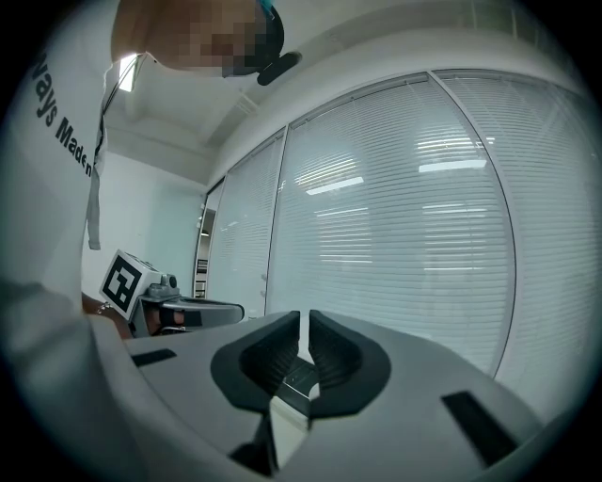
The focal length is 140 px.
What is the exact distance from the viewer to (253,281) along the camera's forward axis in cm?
88.3

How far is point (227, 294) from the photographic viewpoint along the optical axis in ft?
3.576

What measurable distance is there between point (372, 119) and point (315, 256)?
780 mm

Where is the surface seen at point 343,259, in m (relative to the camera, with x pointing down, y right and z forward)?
(0.077, 0.163, 0.554)

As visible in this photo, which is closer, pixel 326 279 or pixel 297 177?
pixel 326 279

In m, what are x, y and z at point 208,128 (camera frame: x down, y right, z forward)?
(-2.080, -1.763, 1.949)

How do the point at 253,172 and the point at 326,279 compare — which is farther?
the point at 253,172

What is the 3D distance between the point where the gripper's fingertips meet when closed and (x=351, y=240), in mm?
487

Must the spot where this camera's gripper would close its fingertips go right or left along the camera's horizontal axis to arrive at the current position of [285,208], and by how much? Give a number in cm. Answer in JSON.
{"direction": "left", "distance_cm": 9.7}

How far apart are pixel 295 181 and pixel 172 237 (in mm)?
2239

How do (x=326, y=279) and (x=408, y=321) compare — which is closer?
(x=408, y=321)

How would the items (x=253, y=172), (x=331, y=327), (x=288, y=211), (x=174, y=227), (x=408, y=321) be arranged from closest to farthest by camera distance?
(x=331, y=327)
(x=408, y=321)
(x=288, y=211)
(x=253, y=172)
(x=174, y=227)

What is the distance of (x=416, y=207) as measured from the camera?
16.43 inches

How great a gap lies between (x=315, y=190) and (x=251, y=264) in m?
0.628

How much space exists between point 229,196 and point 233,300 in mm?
1099

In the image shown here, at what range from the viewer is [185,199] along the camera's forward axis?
195.5 cm

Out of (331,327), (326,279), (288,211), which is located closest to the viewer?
(331,327)

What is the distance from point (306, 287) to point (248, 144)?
5.488 ft

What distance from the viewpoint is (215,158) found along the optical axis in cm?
237.7

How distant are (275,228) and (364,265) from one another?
1.797 ft

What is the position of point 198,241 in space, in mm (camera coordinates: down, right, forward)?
(21, -1692, 2014)

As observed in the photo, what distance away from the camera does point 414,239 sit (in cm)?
40.7

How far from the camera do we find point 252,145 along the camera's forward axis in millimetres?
1335

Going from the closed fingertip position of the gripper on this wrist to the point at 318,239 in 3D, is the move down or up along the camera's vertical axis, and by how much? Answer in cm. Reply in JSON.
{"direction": "up", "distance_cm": 5.6}

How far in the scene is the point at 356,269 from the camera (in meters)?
0.514

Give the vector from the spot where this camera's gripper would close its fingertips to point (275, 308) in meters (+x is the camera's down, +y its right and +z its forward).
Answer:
(0.317, -0.145, 0.616)

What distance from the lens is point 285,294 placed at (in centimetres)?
69.9
